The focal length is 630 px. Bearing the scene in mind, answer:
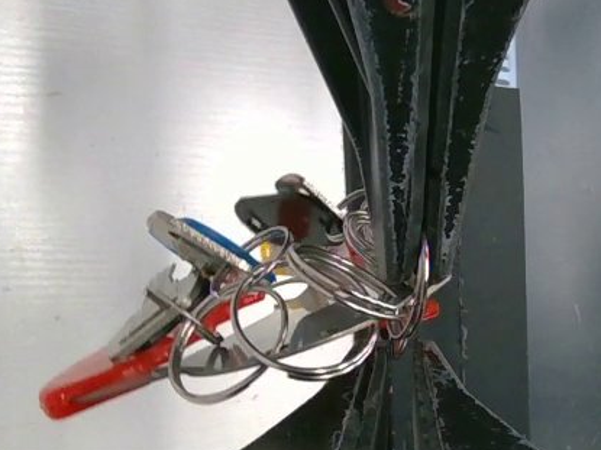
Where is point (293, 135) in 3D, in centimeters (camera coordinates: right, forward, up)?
(-0.3, 41.1, 5.6)

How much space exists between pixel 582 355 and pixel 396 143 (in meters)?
0.476

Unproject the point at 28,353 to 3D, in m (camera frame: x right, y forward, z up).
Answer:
(-0.136, 0.341, -0.067)

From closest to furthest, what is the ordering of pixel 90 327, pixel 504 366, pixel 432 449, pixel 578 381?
pixel 432 449 < pixel 90 327 < pixel 504 366 < pixel 578 381

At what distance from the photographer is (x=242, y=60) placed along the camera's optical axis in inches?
15.83

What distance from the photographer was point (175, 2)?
0.389 m

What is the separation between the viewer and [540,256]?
48.9 cm

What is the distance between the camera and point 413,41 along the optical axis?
3.67 inches

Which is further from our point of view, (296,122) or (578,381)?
(578,381)

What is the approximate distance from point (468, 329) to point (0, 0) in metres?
0.346

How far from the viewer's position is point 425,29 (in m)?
0.093

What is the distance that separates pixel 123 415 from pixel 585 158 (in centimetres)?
41.3

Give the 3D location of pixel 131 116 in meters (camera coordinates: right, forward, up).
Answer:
(-0.091, 0.373, 0.059)

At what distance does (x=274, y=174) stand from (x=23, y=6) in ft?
0.507

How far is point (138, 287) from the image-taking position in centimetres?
36.5

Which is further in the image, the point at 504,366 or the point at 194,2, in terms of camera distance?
the point at 504,366

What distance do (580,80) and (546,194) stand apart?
0.365 feet

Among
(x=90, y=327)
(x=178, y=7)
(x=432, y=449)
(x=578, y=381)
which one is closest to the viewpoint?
(x=432, y=449)

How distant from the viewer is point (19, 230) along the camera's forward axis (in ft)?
1.134

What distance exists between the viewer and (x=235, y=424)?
1.242 ft

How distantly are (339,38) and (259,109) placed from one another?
0.900 ft

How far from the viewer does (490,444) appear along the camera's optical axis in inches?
3.10

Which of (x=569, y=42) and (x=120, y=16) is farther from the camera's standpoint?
(x=569, y=42)
